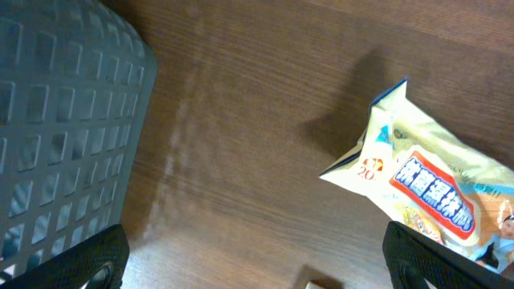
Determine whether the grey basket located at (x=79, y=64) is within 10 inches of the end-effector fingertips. yes
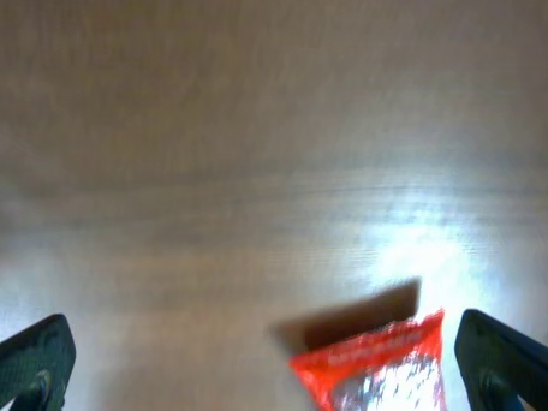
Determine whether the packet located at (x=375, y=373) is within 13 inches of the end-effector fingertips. yes
